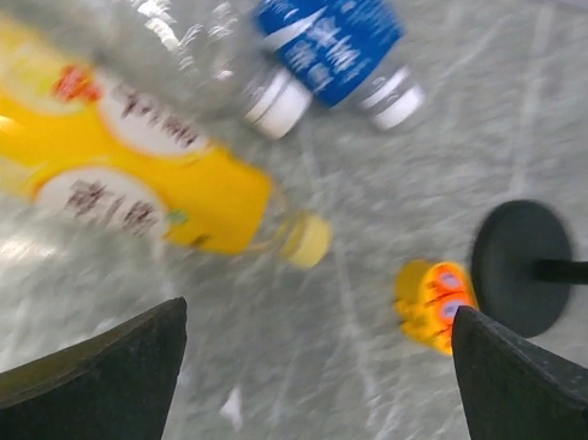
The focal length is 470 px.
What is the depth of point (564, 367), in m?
0.09
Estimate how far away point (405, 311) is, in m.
0.31
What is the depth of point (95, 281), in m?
0.24
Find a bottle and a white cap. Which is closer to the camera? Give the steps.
Bottle: pixel (54, 132), depth ≈ 17.6 cm
White cap: pixel (284, 102), depth ≈ 23.8 cm
Depths: 17.6 < 23.8
Closer: bottle
